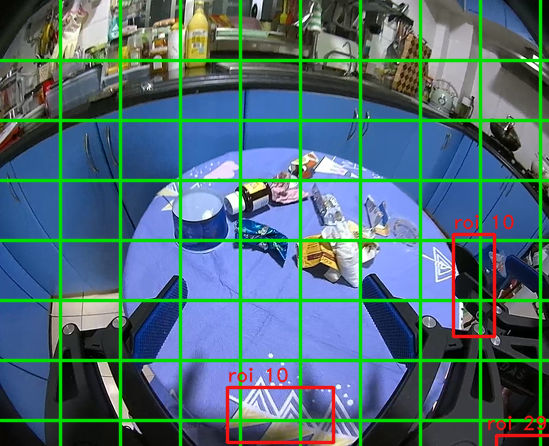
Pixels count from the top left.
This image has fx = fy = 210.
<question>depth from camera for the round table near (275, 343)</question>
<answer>20.2 centimeters.</answer>
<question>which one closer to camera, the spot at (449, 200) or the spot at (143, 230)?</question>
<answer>The spot at (143, 230).</answer>
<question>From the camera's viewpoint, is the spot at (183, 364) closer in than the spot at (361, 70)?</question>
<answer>Yes.</answer>
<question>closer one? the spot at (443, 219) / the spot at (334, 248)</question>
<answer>The spot at (334, 248).</answer>
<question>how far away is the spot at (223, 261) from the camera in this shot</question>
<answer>27.0 centimeters.</answer>
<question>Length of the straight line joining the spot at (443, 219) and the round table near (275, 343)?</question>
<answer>167.9 centimeters.</answer>
